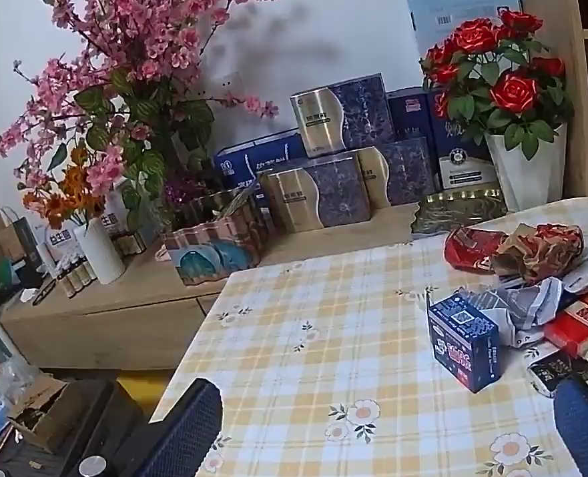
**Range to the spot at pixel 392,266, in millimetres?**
699 mm

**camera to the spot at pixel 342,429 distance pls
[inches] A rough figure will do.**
17 in

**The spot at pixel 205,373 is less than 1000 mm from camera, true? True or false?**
true

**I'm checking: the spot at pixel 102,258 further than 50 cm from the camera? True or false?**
true

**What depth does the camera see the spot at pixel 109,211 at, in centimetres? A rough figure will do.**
131 cm

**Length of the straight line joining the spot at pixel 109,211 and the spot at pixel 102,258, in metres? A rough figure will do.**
0.20 m

